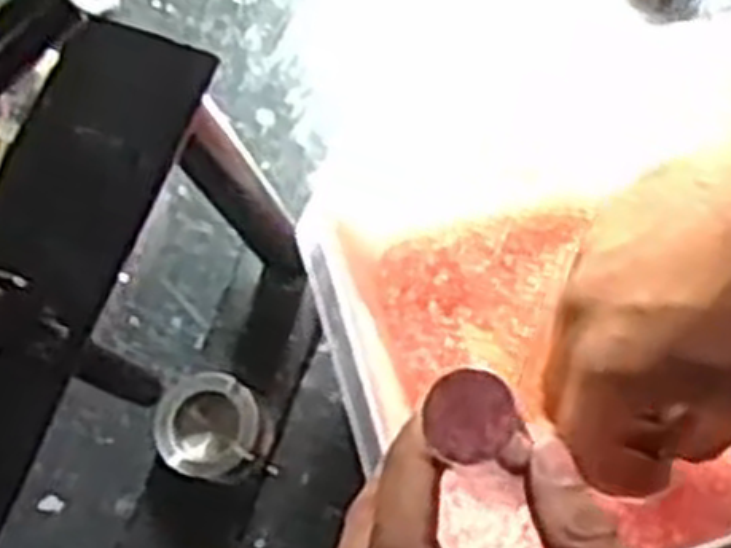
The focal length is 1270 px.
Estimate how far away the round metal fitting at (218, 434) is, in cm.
47.2
